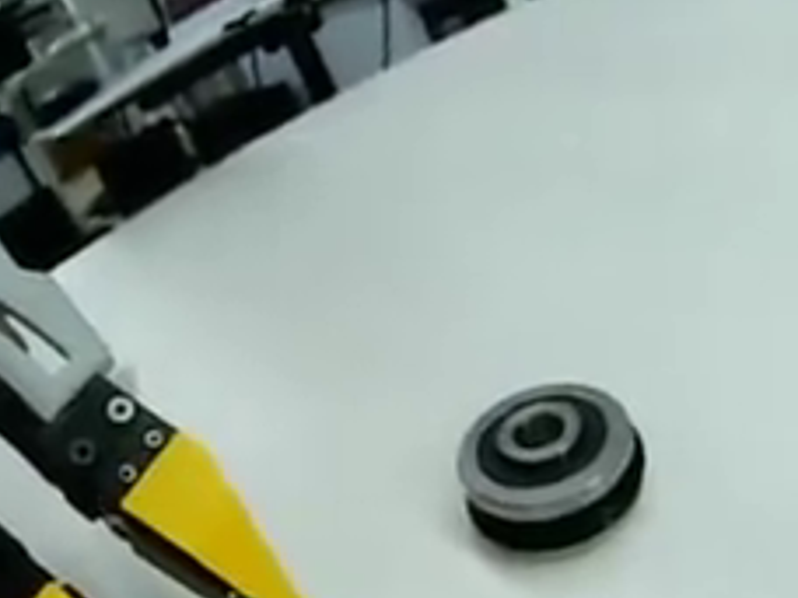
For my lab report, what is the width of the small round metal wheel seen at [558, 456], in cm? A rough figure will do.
4cm
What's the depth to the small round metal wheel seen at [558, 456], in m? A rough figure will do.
0.16m
